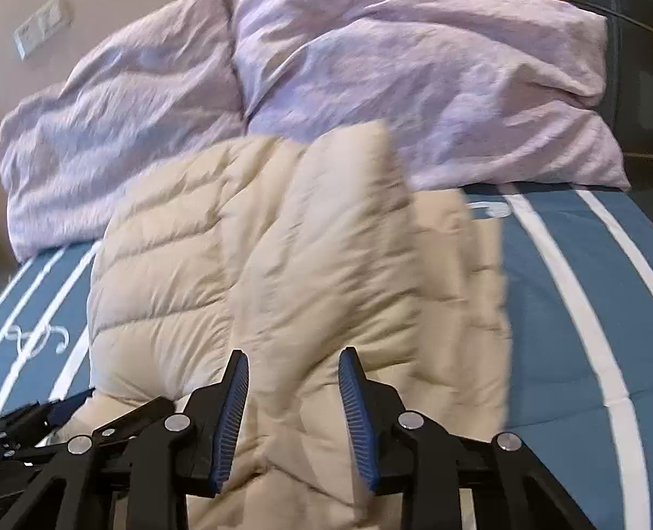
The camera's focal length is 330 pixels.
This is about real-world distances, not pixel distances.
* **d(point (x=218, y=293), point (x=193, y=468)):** 12 cm
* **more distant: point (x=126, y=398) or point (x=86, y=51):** point (x=86, y=51)
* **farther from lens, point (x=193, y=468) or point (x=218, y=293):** point (x=218, y=293)
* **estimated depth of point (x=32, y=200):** 46 cm
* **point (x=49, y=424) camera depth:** 14 cm
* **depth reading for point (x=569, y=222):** 32 cm
